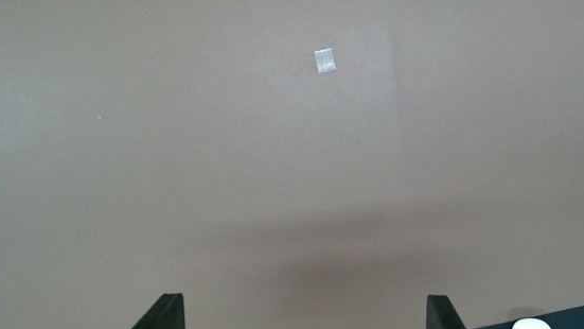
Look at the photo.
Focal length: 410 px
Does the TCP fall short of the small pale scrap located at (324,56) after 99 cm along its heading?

nope

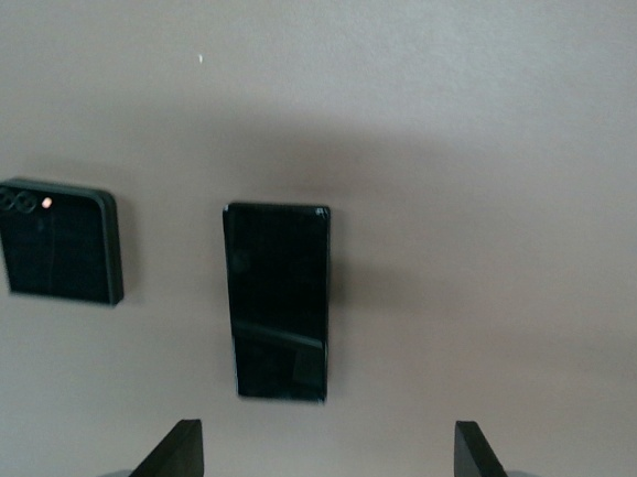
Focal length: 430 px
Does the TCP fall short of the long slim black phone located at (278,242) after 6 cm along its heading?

yep

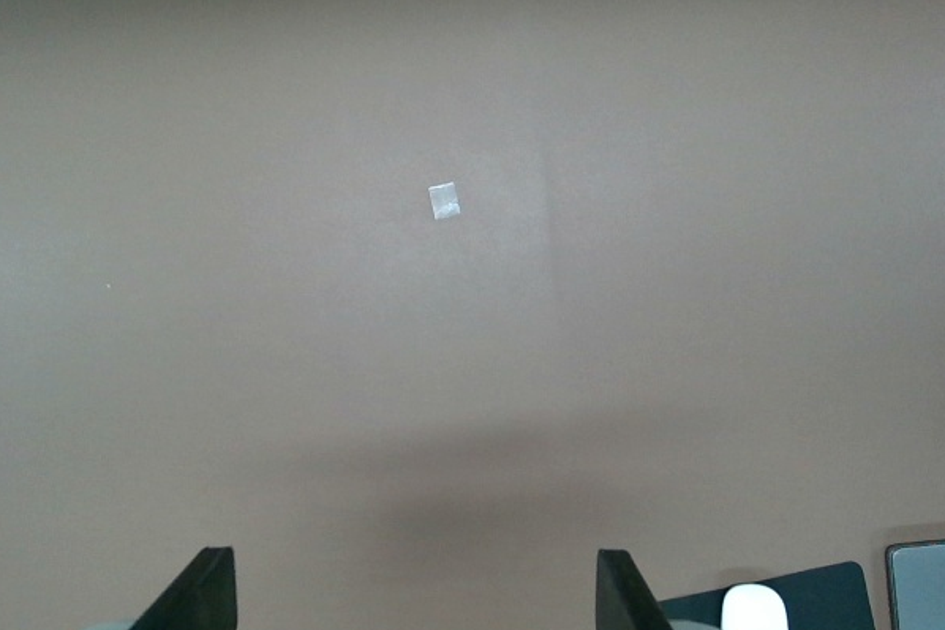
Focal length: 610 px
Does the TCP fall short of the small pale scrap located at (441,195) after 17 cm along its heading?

yep

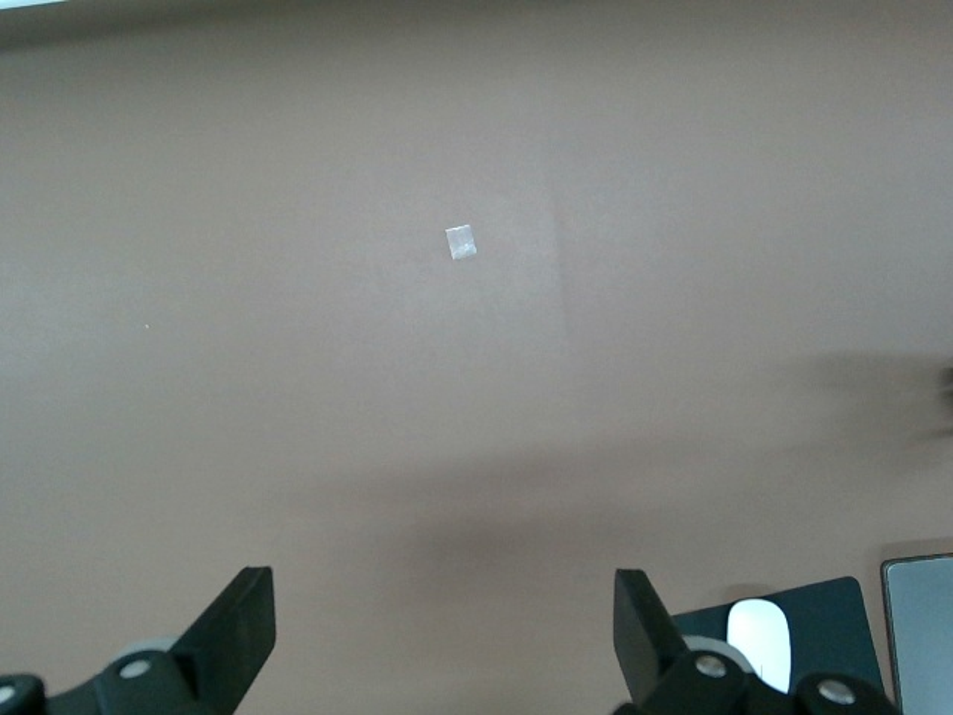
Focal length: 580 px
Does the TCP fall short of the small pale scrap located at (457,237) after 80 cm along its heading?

nope

